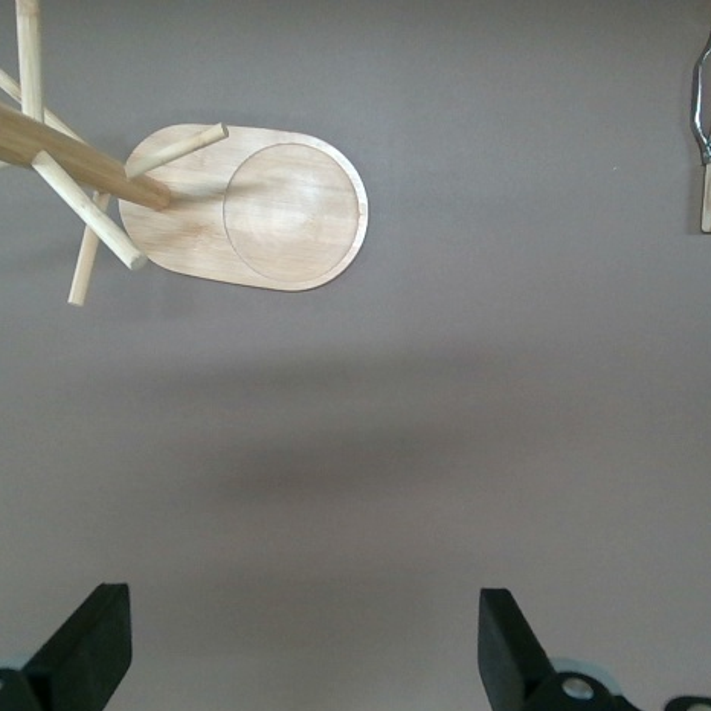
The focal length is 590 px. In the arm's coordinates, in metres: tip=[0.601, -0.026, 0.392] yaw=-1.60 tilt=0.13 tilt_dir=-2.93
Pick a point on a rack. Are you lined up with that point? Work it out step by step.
Rack: at (203, 189)
Going straight down, the gripper lands at: (319, 349)
Offset right in the picture ≈ -0.096 m
Offset up in the picture ≈ 0.141 m
Picture right, in the arm's axes = (cos(yaw), sin(yaw)) = (cos(-1.60), sin(-1.60)) = (-0.029, -1.000)
Picture up, in the arm's axes = (-sin(yaw), cos(yaw)) = (1.000, -0.029)
Move = offset right * picture right + offset up * picture up = -0.096 * (-0.029, -1.000) + 0.141 * (1.000, -0.029) = (0.144, 0.092) m
New position = tip + move = (0.601, -0.026) + (0.144, 0.092) = (0.745, 0.066) m
Distance to move = sqrt(0.144^2 + 0.092^2) = 0.171 m
Lined up (within 0.02 m)? 0.171 >= 0.02, so no
